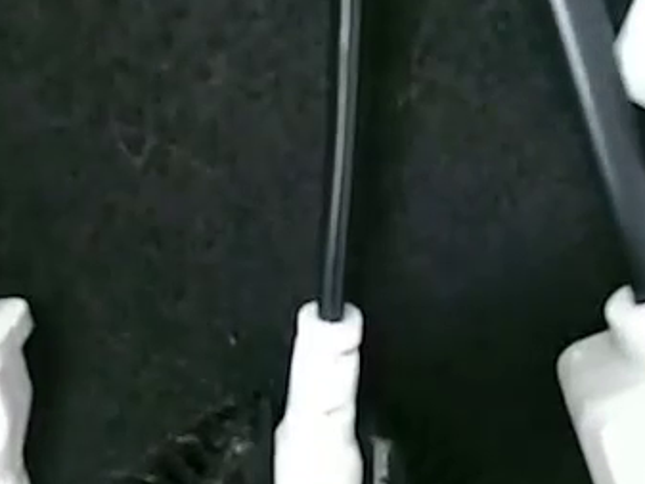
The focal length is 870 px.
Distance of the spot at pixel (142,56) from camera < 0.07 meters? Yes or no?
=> no
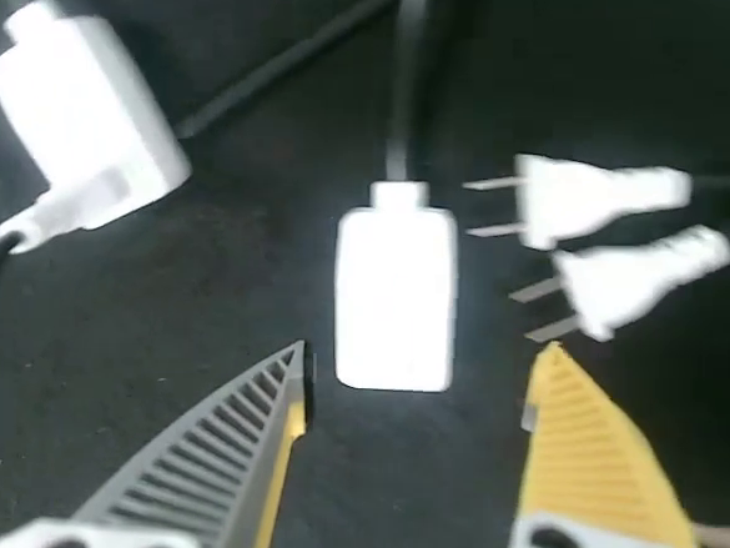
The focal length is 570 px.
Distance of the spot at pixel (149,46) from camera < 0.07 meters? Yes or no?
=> no
